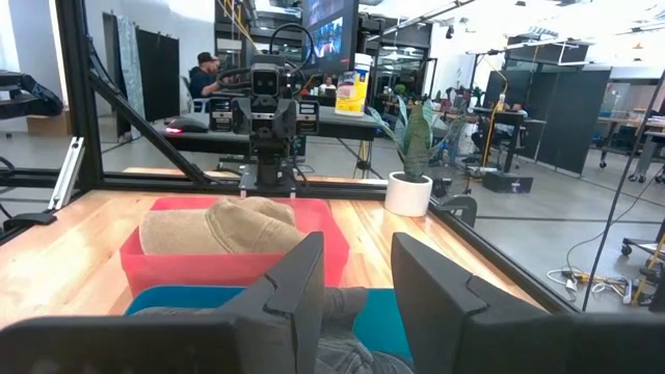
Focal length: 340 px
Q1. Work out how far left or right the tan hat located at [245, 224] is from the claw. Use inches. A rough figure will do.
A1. left 4

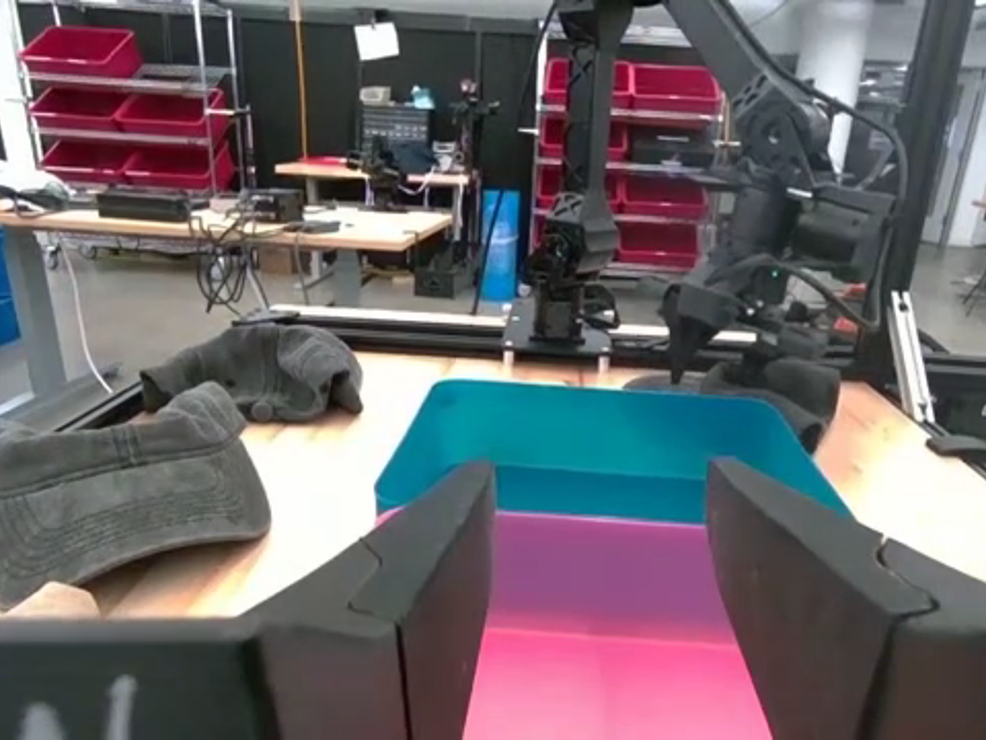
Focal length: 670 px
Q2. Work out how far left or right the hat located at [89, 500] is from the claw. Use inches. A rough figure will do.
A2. left 11

